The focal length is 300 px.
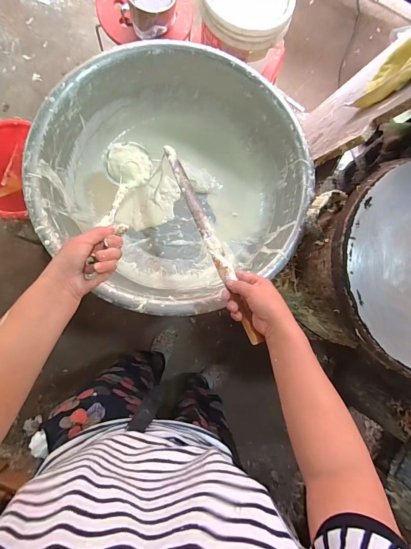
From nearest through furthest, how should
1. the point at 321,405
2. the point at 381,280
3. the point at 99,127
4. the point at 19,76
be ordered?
1. the point at 321,405
2. the point at 381,280
3. the point at 99,127
4. the point at 19,76

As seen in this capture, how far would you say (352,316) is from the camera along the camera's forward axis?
493mm

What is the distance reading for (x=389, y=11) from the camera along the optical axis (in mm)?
1569

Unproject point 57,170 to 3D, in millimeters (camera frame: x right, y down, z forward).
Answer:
(-323, -228, 655)

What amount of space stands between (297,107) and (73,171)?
1.22 meters

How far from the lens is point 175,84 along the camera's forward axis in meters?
0.72

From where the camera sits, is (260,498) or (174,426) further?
(174,426)

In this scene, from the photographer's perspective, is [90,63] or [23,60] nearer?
[90,63]

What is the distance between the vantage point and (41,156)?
23.54 inches

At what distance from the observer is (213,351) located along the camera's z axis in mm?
1344

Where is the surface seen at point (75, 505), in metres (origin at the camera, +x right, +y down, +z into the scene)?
(-0.101, 0.179, 0.252)

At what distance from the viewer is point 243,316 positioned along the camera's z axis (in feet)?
1.62

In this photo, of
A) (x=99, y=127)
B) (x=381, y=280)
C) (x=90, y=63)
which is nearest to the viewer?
(x=381, y=280)

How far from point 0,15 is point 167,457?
6.138 ft

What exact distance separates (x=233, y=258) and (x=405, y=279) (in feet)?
1.28

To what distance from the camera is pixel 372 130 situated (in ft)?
1.85

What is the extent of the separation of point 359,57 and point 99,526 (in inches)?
82.53

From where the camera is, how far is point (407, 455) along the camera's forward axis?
93.5cm

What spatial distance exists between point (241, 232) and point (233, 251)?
60 millimetres

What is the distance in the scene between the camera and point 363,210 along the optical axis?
49.4cm

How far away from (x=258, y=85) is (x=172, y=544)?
0.76 metres

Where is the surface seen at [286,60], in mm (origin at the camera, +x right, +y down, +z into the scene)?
(425, -1127, 1491)

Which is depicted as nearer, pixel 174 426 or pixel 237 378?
pixel 174 426
